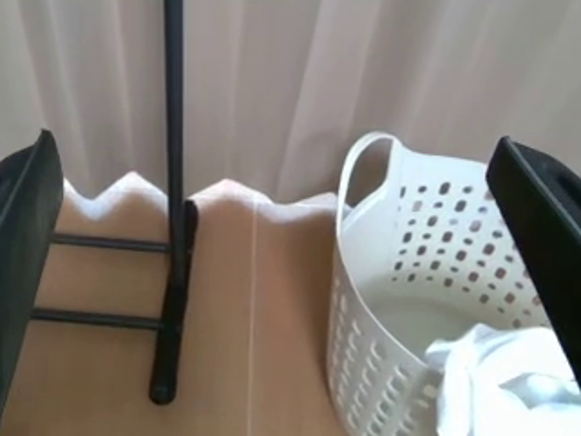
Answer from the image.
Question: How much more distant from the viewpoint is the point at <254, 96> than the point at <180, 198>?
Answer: Looks like 19.3 cm.

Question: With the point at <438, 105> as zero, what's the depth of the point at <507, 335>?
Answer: Roughly -40.5 cm.

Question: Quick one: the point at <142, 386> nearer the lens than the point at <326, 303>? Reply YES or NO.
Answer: YES

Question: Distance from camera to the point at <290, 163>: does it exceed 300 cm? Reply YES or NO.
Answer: NO

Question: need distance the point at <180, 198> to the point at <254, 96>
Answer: About 29.0 cm apart.

